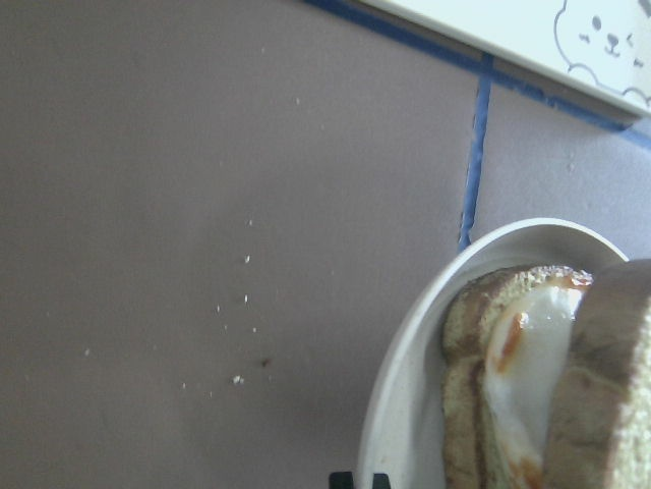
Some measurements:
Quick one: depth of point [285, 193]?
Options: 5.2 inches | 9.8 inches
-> 9.8 inches
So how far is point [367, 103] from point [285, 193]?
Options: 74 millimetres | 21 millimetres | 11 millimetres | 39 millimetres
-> 74 millimetres
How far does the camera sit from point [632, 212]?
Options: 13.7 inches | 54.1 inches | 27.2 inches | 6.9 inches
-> 13.7 inches
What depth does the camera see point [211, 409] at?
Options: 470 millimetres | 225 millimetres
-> 225 millimetres
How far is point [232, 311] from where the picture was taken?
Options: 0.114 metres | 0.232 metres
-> 0.232 metres
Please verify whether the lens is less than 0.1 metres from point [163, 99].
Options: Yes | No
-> No
